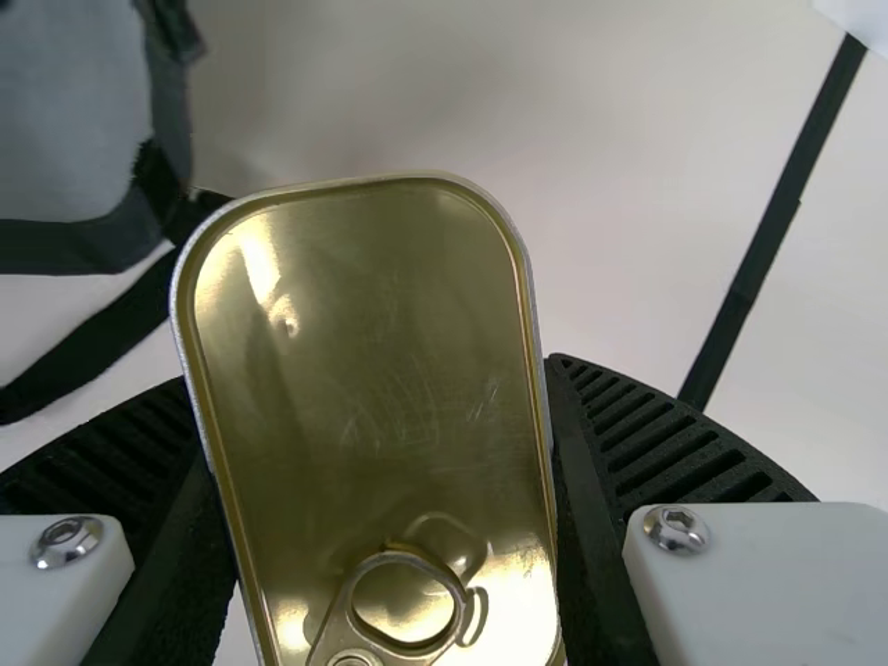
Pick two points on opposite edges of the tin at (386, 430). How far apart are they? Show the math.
True size ≈ 5.4 cm
Opposite edges: (206, 452), (547, 411)
Size in the image = √((547 − 206)² + (452 − 411)²) = 343 px
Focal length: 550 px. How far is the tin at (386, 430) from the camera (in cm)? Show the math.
Depth = focal length × true size / size in the image = 550 × 5.4 / 343 = 8.7 cm
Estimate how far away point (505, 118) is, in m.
0.305
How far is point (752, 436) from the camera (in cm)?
32.4
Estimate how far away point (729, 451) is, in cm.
7.9
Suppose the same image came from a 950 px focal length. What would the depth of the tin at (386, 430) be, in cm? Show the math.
Depth = focal length × true size / size in the image = 950 × 5.4 / 343 = 15.0 cm
